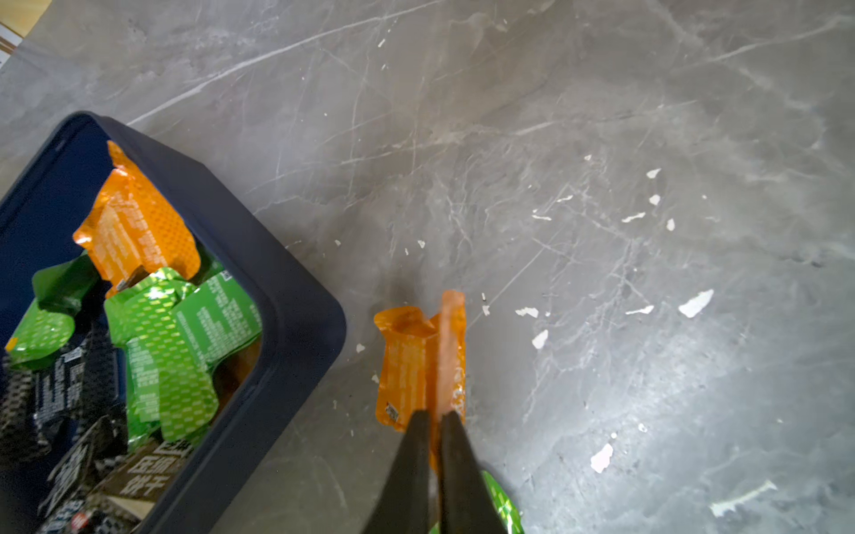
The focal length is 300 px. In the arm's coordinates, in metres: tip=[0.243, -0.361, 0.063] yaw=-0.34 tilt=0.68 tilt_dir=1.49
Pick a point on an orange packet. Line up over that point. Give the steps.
Orange packet: at (135, 236)
Going straight down, the gripper lands at: (429, 427)
Gap right in the picture ≈ -0.158 m
Gap up in the picture ≈ 0.071 m
Picture right, in the arm's axes = (cos(yaw), sin(yaw)) = (cos(-0.34), sin(-0.34)) = (0.943, -0.333)
Picture up, in the arm's axes = (-sin(yaw), cos(yaw)) = (0.333, 0.943)
Move = gap right * picture right + gap up * picture up = -0.158 * (0.943, -0.333) + 0.071 * (0.333, 0.943) = (-0.125, 0.120) m
Goal = tip + move = (0.243, -0.361) + (-0.125, 0.120) = (0.118, -0.241) m
Length of the move = sqrt((-0.125)^2 + 0.120^2) = 0.173 m
Lined up to begin with (within 0.02 m)? 0.173 >= 0.02, so no
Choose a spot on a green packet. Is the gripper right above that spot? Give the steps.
Green packet: at (217, 317)
Going straight down, the gripper lands at: (429, 427)
Gap right in the picture ≈ -0.104 m
Gap up in the picture ≈ 0.032 m
Picture right, in the arm's axes = (cos(yaw), sin(yaw)) = (cos(-0.34), sin(-0.34)) = (0.943, -0.333)
Picture up, in the arm's axes = (-sin(yaw), cos(yaw)) = (0.333, 0.943)
Move = gap right * picture right + gap up * picture up = -0.104 * (0.943, -0.333) + 0.032 * (0.333, 0.943) = (-0.087, 0.065) m
Goal = tip + move = (0.243, -0.361) + (-0.087, 0.065) = (0.156, -0.296) m
Length of the move = sqrt((-0.087)^2 + 0.065^2) = 0.109 m
Lined up (within 0.02 m)? 0.109 >= 0.02, so no
